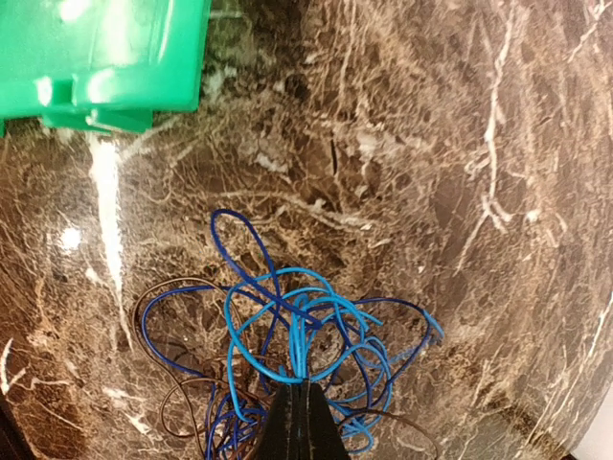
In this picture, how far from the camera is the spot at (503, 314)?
about 0.202 meters
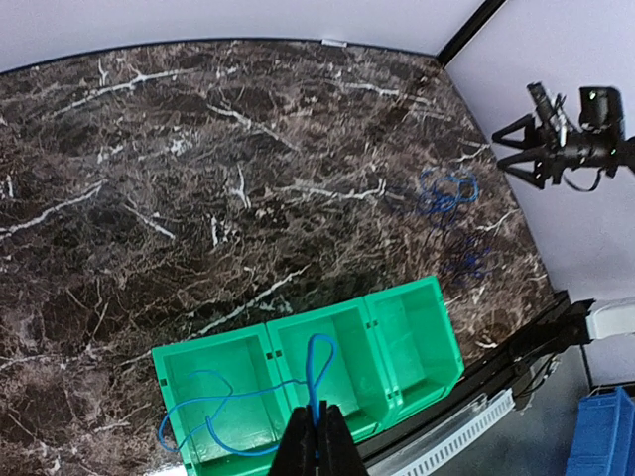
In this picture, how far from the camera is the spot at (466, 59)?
about 0.797 meters
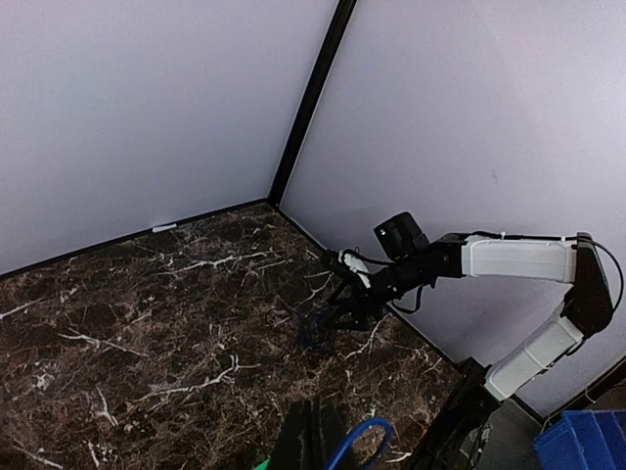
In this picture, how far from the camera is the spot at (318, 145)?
about 0.902 meters
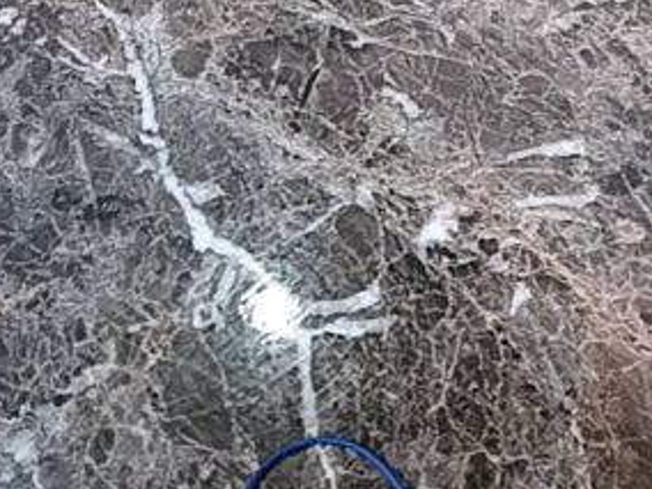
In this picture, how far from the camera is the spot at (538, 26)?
about 0.246 meters
